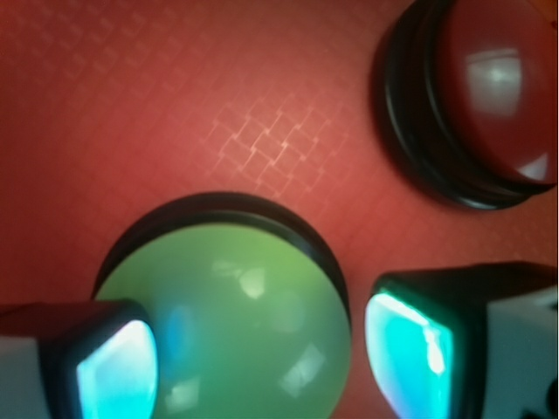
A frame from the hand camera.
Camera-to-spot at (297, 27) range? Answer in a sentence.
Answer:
The camera is 103 mm from the spot at (297, 27).
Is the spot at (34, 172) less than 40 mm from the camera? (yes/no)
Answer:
no
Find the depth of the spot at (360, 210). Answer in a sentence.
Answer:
That's 107 mm.
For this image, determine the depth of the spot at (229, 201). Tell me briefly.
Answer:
Close to 87 mm.
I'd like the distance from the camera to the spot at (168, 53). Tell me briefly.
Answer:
Estimated at 99 mm.
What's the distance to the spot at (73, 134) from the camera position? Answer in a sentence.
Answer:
I'd estimate 97 mm.
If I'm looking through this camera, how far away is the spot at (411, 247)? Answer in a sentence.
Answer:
It's about 110 mm away.
